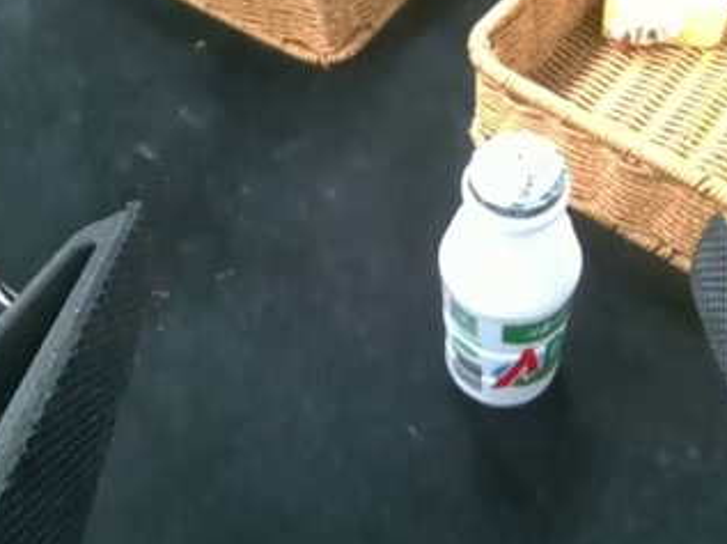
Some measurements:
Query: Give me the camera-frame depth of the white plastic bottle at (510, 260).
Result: The camera is 248mm from the white plastic bottle at (510, 260).
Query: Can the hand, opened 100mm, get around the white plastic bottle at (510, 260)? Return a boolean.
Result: true
